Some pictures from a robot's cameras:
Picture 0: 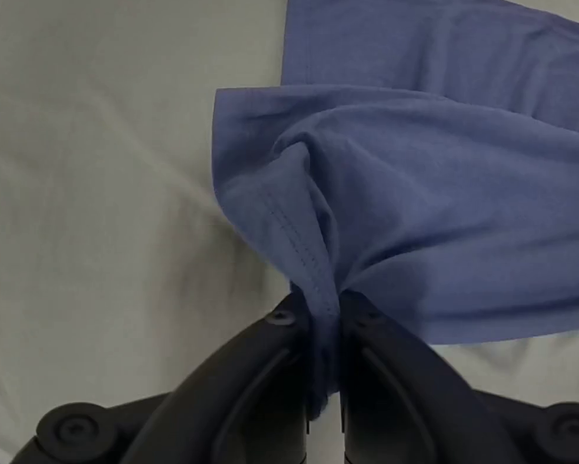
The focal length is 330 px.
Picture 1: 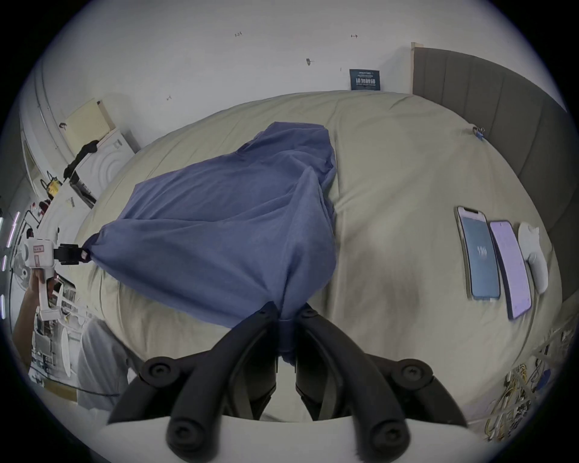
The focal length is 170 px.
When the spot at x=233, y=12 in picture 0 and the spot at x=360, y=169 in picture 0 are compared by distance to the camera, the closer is the spot at x=360, y=169 in picture 0.
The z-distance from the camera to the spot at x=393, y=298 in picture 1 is 14.2 cm.
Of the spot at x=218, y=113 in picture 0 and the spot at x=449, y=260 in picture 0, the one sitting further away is the spot at x=218, y=113 in picture 0.
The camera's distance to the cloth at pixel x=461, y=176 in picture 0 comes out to 17.3 cm.
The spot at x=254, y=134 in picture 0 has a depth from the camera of 18.1 cm.
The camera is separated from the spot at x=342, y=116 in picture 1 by 35.0 cm.
